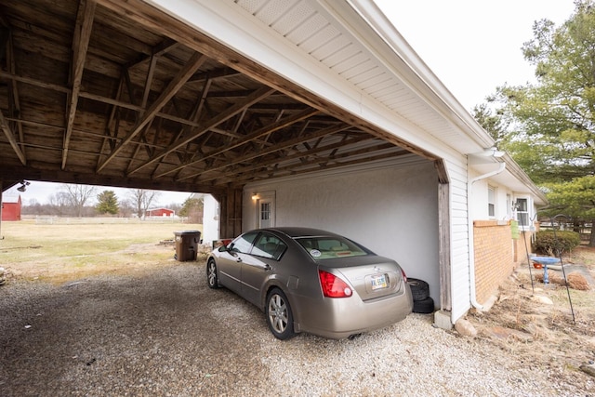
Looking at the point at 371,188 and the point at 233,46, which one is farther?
the point at 371,188

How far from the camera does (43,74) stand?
125 inches

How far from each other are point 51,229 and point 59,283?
2124 cm

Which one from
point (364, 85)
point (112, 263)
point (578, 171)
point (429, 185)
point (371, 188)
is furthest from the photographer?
point (578, 171)

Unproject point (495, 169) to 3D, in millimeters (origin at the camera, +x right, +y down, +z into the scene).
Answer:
(3982, -581, 4996)

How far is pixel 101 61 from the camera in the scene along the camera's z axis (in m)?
3.04

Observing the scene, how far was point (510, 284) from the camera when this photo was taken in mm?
6543

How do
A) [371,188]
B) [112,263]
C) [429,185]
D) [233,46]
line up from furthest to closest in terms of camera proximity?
[112,263] → [371,188] → [429,185] → [233,46]

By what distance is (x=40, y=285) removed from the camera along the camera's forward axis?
5523mm

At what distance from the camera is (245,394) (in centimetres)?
227

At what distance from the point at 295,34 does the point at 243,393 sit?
2997mm

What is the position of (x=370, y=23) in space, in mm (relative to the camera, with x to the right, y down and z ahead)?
(466, -1116, 1582)

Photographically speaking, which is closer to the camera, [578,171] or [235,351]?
[235,351]

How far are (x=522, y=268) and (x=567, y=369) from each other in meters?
7.87

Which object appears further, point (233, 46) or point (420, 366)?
point (420, 366)

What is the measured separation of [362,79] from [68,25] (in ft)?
9.42

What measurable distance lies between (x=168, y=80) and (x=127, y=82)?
49 centimetres

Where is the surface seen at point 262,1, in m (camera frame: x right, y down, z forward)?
(-0.20, -1.10, 1.39)

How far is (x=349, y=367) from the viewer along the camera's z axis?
8.94 feet

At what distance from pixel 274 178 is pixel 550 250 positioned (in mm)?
11560

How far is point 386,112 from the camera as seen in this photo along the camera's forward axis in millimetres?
2719

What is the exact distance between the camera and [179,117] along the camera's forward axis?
3.92 m

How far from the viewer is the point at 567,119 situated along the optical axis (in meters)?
11.2
